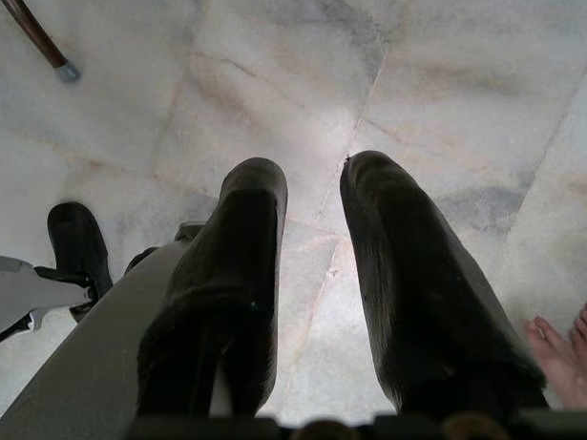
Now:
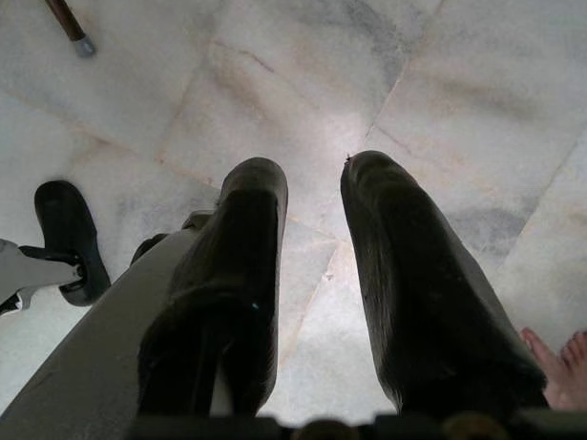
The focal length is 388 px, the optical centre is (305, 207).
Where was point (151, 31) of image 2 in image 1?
[131, 50]
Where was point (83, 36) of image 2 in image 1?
[65, 62]
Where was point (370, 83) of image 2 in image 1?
[353, 76]
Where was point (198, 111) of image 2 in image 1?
[186, 123]
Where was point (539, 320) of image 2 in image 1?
[548, 293]
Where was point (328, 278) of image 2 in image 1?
[333, 274]
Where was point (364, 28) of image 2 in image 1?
[340, 23]
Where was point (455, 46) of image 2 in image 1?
[433, 30]
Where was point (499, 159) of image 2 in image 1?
[490, 138]
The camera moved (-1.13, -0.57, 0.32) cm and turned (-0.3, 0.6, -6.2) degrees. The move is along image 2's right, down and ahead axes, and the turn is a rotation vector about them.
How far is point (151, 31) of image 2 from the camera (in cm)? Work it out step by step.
Same point in image 1: (131, 50)
Lens distortion: small
Corrected for the turn = (131, 50) rotated by (0.3, -0.6, 6.2) degrees = (144, 29)
Shift in x = 144 - 151 = -7 px, too small to triangulate
Estimated depth ~ 58.6 cm
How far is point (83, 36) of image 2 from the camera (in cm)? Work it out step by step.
Same point in image 1: (65, 62)
Lens distortion: small
Corrected for the turn = (65, 62) rotated by (0.3, -0.6, 6.2) degrees = (76, 33)
Shift in x = 76 - 83 = -7 px, too small to triangulate
Estimated depth ~ 56.7 cm
